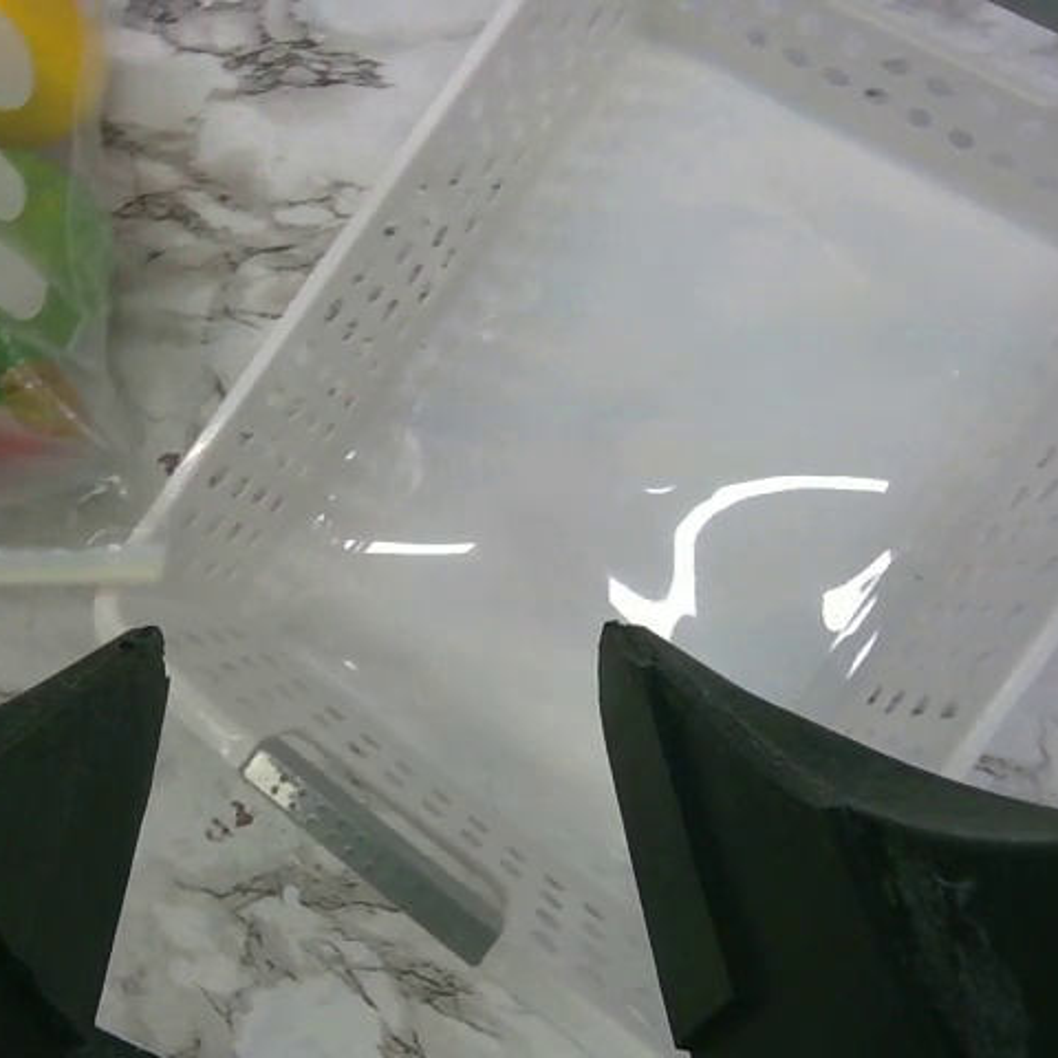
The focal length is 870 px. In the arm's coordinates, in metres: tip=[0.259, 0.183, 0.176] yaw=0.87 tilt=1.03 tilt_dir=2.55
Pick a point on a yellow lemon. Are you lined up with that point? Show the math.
Yellow lemon: at (7, 71)
Spot straight below the gripper: (484, 658)
Error right in the image ≈ -0.138 m
Error up in the image ≈ 0.185 m
Image right, in the arm's axes = (cos(yaw), sin(yaw)) = (cos(0.87), sin(0.87)) = (0.645, 0.764)
Image up, in the arm's axes = (-sin(yaw), cos(yaw)) = (-0.764, 0.645)
Move = error right * image right + error up * image up = -0.138 * (0.645, 0.764) + 0.185 * (-0.764, 0.645) = (-0.230, 0.014) m
Target = tip + move = (0.259, 0.183) + (-0.230, 0.014) = (0.029, 0.197) m
Distance to move = sqrt((-0.230)^2 + 0.014^2) = 0.230 m
Lined up (within 0.02 m)? 0.230 >= 0.02, so no
